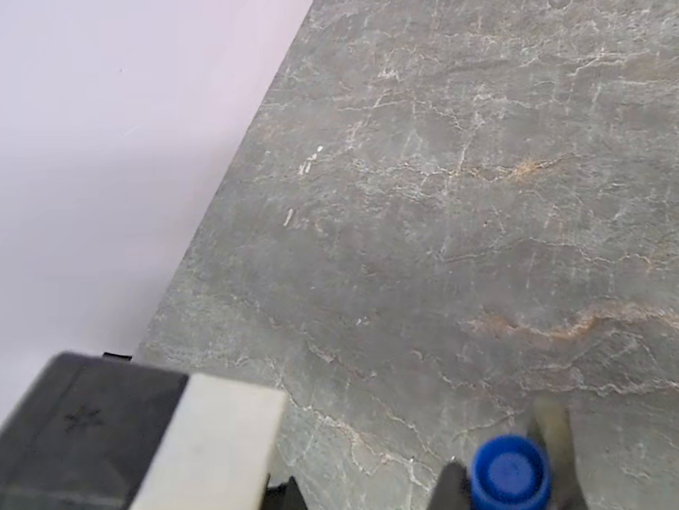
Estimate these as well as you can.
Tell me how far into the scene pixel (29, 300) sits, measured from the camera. 70.8 centimetres
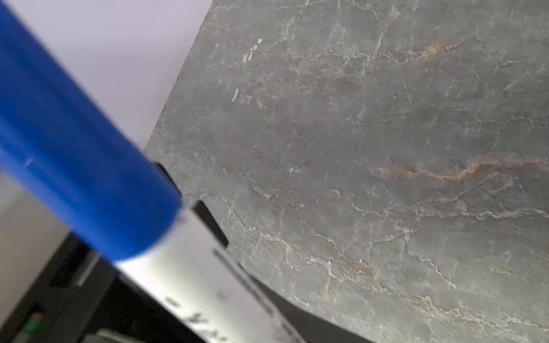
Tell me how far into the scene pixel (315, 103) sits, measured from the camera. 44.9 centimetres
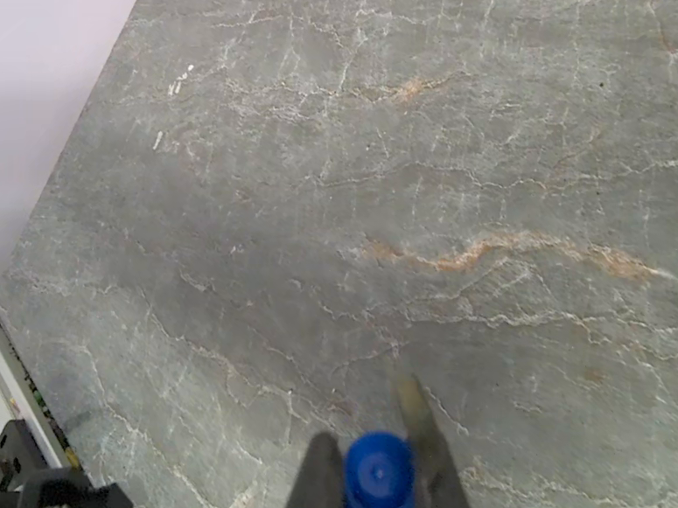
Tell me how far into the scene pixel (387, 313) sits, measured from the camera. 35.1 centimetres
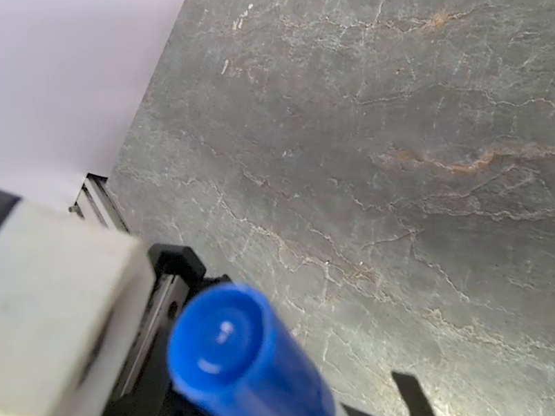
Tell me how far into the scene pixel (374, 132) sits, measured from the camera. 35.4 centimetres
